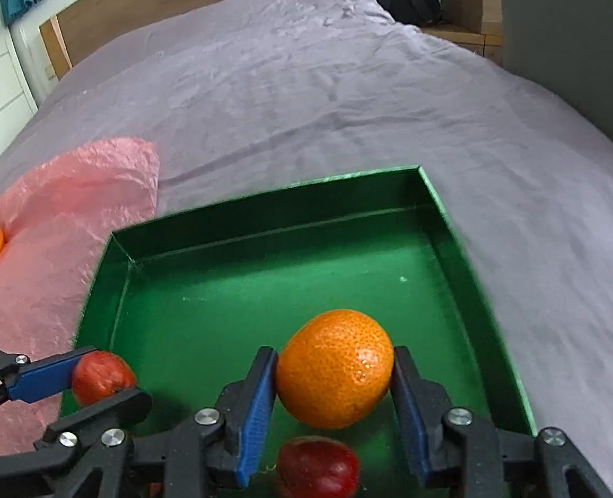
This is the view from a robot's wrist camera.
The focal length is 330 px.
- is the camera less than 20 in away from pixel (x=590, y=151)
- yes
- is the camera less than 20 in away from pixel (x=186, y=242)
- yes
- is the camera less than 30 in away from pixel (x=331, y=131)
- yes
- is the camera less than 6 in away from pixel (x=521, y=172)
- no
